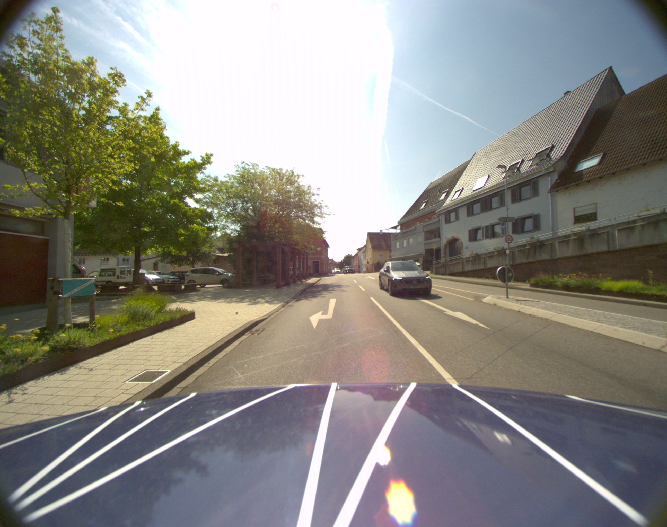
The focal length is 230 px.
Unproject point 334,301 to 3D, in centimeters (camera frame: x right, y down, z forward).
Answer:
(0, 154, 1028)

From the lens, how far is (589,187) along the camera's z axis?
51.8ft

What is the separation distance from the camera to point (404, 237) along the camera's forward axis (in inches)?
1566

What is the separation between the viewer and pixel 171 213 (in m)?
11.4

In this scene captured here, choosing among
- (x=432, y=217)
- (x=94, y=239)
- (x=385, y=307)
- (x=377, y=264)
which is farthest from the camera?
(x=377, y=264)

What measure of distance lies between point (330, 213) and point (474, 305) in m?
16.2

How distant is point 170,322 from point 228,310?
2.86m

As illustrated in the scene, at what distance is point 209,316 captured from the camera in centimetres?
742

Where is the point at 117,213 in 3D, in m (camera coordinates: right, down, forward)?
(-9.33, -2.26, 10.05)

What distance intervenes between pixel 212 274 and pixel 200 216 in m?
4.56

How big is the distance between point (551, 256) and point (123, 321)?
19.6 metres

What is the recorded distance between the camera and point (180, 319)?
6.74m

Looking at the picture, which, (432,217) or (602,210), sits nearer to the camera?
(602,210)

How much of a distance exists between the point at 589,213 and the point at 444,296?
578 inches

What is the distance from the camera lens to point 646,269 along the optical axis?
34.0 ft

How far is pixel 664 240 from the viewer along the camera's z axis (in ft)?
32.0

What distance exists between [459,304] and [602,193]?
1569 cm

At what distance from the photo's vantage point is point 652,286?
29.4 ft

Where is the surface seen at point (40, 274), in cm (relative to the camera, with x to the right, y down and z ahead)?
(-828, 23, 658)

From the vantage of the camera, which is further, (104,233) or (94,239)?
(94,239)

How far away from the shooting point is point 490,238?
2340 cm

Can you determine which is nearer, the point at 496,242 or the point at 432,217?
the point at 496,242

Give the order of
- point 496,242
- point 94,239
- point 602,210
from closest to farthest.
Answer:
point 94,239 < point 602,210 < point 496,242
